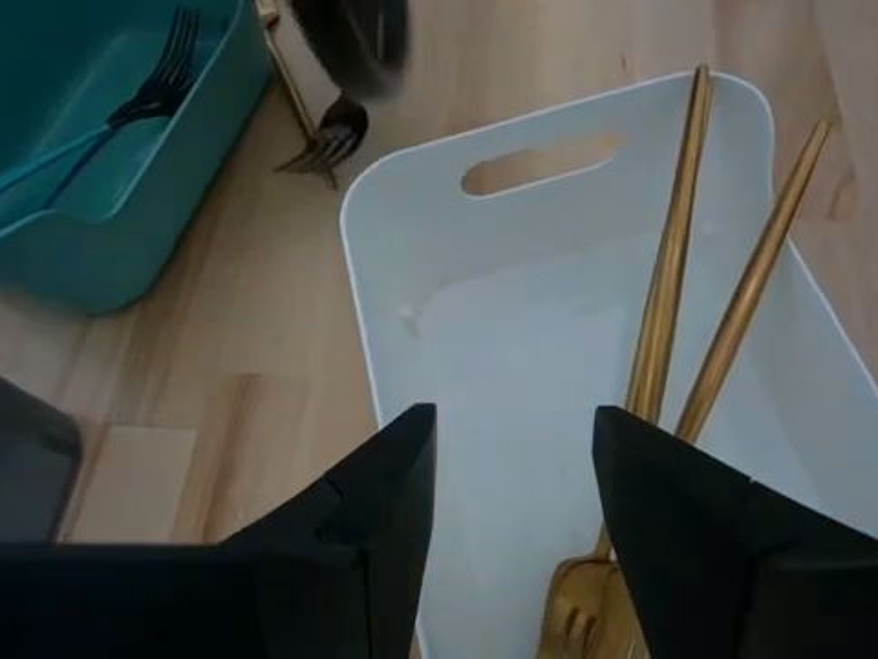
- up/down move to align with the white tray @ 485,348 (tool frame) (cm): down 3
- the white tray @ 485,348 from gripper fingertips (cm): 14
